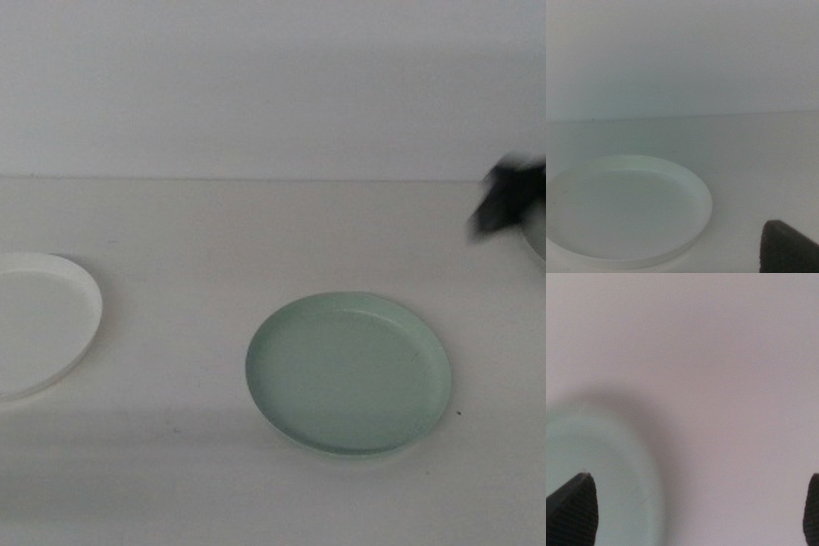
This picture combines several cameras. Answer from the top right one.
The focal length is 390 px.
Q: How far laterally do the gripper fingers have to travel to be aligned with the white bowl at (x=625, y=207)? Reply in plain English.
A: The TCP must translate sideways to align with the white bowl at (x=625, y=207), by 0.9 centimetres left.
Q: How far does the TCP still need to travel forward to reach the level of the white bowl at (x=625, y=207)? Reply in plain English.
A: The approach-axis offset between the TCP and the white bowl at (x=625, y=207) is 27.9 centimetres.
